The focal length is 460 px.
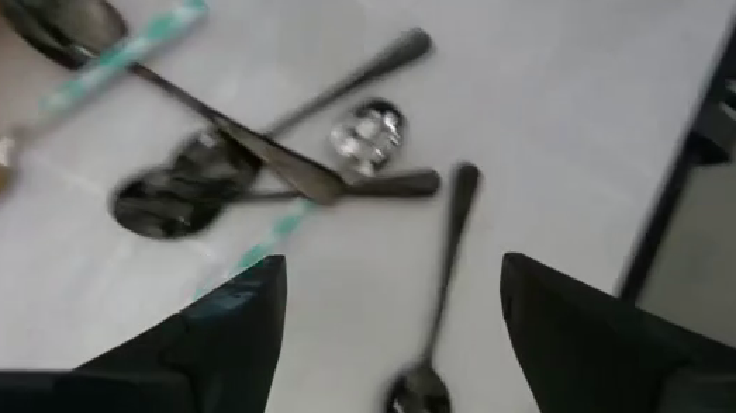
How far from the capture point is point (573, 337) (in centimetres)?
7.8

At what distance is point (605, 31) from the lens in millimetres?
305

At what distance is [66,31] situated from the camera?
0.717 ft

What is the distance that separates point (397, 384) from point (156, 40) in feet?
0.744

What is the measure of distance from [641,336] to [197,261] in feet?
0.711

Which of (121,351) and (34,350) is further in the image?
(34,350)

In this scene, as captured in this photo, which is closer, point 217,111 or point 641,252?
point 217,111

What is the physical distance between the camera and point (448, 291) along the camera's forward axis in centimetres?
26.5

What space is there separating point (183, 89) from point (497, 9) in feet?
0.652

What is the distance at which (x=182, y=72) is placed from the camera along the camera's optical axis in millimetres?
246

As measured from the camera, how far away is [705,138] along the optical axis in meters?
0.310

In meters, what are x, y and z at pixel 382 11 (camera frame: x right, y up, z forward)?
(0.008, 0.118, 0.274)

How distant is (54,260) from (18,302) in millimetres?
26

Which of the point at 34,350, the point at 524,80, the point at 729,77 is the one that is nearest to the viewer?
the point at 34,350

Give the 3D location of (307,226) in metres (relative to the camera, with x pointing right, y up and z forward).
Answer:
(-0.034, -0.011, 0.253)

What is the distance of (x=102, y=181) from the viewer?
0.233 m

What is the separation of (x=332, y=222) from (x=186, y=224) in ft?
0.256

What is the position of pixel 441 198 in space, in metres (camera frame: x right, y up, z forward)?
(0.042, 0.005, 0.270)

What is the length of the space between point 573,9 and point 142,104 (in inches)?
10.82

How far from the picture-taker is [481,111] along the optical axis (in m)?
0.281

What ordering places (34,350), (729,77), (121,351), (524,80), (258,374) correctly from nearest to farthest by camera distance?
1. (121,351)
2. (258,374)
3. (34,350)
4. (524,80)
5. (729,77)

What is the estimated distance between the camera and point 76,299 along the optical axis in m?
0.226

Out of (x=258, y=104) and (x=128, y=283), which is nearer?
(x=128, y=283)
